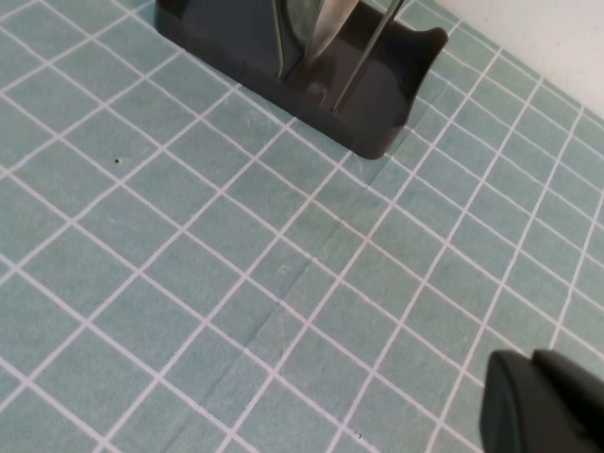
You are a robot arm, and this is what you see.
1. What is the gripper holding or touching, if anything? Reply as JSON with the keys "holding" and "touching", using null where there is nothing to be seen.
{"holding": null, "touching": null}
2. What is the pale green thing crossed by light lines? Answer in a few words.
A tiled or grid-patterned surface
3. What depth does the camera see pixel (277, 341) at in centimetres? Digits only.
33
4. How far does the camera sit from pixel (212, 138) in centimetres? Digits only.
39
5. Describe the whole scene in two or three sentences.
The view looks down on a pale green surface covered with a grid of light lines, like square tiles. At the top is a dark, open tray holding a few slender items, partly cut off by the edge of the photo. A blurry dark shape fills the bottom right corner.
